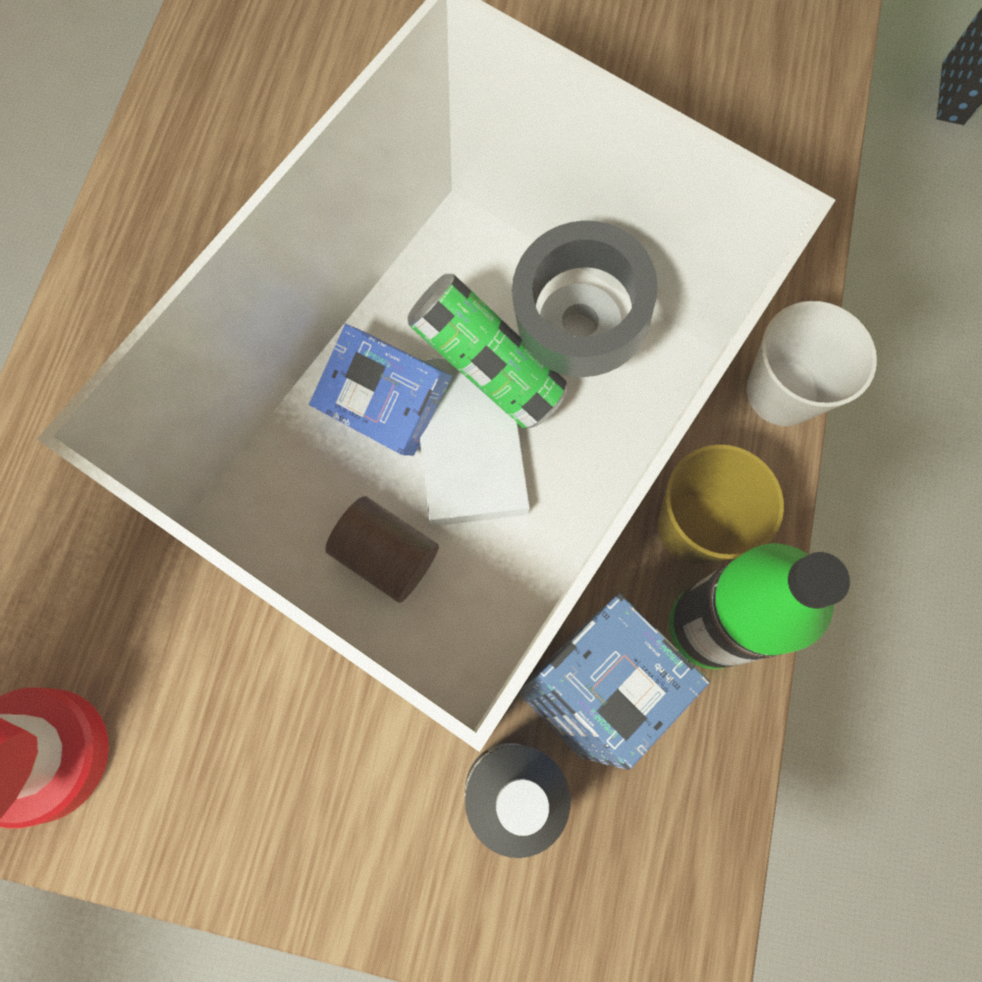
Is the box at (471, 457) in excess of 150 centimetres from the lens? Yes or no?
Answer:
no
Could you estimate how far the spot at (624, 845) is from the camera? Tell me briefly.
Answer:
Estimated at 62.2 centimetres.
Guess how far the bottle at (758, 606) is from the lens. Tell me briefly.
Answer:
Its depth is about 50.0 centimetres.
How far off is the spot at (614, 386) from whoever took this picture? Tell me briefly.
Answer:
Depth: 72.1 centimetres.
Of the spot at (276, 760) and the spot at (563, 687), which is a longer way from the camera? Tell me briefly.
Answer:
The spot at (276, 760), I'd say.
Could you estimate how far the spot at (172, 431) is from the camera? Tell me briefly.
Answer:
Its depth is about 57.9 centimetres.
Estimate how far from the lens the spot at (663, 975) is. Tell me briefly.
Answer:
It's about 59.9 centimetres away.
If I'm looking through this camera, how far away is the spot at (869, 422)? Tell me briefly.
Answer:
I'd estimate 162.2 centimetres.
